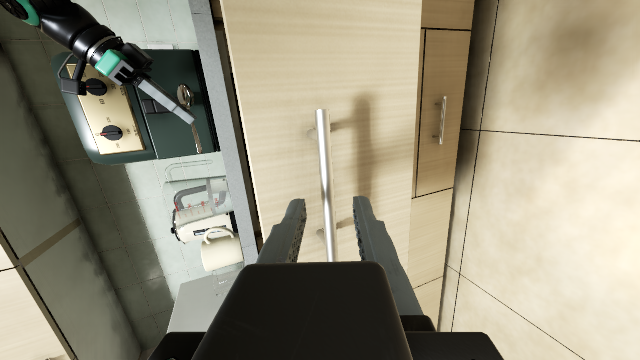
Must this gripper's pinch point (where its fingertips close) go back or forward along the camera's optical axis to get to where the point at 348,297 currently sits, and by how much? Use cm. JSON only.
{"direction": "back", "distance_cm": 12.8}

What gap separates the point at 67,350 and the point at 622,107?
5.462 ft

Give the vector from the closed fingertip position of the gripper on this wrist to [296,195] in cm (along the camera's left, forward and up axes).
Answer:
(2.9, 4.3, 0.6)

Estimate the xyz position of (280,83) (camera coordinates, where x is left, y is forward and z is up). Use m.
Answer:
(0.031, 0.179, 0.077)

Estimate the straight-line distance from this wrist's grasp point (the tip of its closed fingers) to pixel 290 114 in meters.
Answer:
0.084

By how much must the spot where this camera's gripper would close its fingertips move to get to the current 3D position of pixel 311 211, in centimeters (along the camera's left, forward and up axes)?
(1.5, 5.3, -1.0)

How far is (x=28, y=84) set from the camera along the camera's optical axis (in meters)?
0.764

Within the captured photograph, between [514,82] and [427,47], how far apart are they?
28.0 centimetres

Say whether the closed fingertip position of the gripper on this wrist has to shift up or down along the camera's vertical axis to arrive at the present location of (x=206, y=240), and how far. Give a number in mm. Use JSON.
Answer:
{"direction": "down", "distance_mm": 134}

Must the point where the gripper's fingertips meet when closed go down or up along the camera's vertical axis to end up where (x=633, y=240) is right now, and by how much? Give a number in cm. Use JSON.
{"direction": "down", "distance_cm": 11.5}

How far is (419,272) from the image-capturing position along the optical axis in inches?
34.91

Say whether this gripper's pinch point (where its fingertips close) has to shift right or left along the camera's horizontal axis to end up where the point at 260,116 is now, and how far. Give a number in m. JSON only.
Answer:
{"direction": "left", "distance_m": 0.055}

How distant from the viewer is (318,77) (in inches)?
7.43

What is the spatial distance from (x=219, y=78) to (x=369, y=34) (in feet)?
1.189

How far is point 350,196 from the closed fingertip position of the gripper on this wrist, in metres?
0.070

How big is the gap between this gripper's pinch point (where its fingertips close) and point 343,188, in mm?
63

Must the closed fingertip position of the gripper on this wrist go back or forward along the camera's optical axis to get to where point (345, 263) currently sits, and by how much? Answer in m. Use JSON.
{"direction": "back", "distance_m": 0.120}

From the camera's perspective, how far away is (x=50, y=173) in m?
0.808

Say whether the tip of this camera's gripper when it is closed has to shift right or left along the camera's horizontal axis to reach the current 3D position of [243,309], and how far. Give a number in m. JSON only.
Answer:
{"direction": "left", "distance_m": 0.020}

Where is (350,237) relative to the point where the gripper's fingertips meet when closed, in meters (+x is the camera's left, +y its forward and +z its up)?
(-0.027, 0.080, -0.043)
